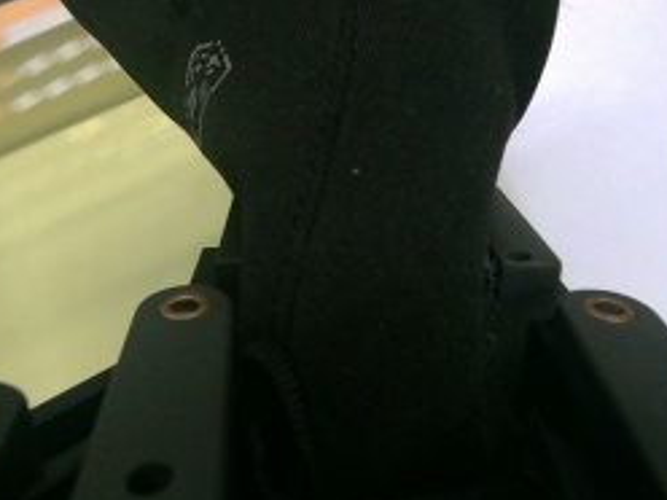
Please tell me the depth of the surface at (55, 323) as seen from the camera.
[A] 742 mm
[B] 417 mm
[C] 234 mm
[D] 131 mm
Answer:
C
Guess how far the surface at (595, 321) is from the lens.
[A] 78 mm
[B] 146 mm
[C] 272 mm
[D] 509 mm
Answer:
A
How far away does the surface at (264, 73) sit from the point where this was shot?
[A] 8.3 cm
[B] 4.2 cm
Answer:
A
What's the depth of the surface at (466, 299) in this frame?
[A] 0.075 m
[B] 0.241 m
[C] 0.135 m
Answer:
A
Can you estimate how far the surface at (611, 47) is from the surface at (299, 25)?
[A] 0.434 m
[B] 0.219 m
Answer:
B
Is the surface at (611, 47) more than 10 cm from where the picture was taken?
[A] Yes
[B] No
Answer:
A
